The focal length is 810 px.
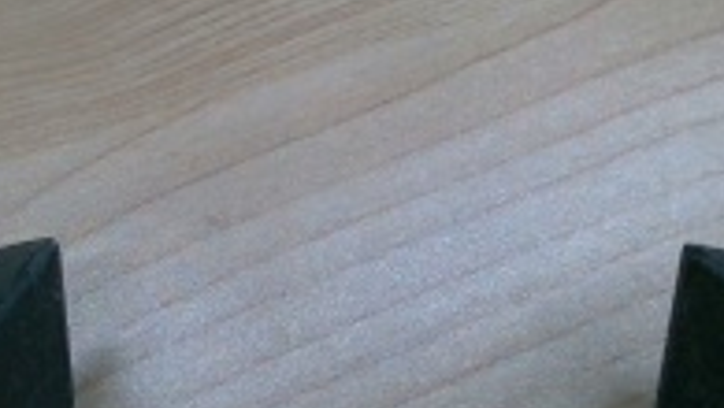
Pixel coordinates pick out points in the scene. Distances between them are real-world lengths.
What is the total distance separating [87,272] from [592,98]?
0.346 feet

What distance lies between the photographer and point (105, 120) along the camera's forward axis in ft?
0.498

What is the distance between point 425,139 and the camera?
15.9 cm

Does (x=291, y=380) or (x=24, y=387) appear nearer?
(x=24, y=387)

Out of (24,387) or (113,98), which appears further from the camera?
(113,98)

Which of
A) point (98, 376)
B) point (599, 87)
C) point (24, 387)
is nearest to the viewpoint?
point (24, 387)

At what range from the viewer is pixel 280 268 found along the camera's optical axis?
14.1 centimetres

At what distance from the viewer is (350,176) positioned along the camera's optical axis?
15.3 centimetres

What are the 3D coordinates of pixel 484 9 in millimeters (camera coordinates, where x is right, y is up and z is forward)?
(26, 42, 180)

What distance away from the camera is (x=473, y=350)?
137 mm

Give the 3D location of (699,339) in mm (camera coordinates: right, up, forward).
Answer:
(39, -16, 96)

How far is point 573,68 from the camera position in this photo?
0.173m

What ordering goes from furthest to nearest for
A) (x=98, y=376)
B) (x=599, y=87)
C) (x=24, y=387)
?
(x=599, y=87), (x=98, y=376), (x=24, y=387)

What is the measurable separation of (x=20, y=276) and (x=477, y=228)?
0.294ft

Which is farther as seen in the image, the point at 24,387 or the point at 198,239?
the point at 198,239

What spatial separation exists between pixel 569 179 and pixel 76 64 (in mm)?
99

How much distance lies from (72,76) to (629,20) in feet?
0.390

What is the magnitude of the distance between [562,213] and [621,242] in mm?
12

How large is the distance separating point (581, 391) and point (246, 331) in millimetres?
56

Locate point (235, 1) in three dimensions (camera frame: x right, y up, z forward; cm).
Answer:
(-2.7, 4.3, 17.3)

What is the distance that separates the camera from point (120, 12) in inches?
6.52

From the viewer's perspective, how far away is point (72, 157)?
0.147 meters

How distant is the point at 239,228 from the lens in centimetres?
14.5
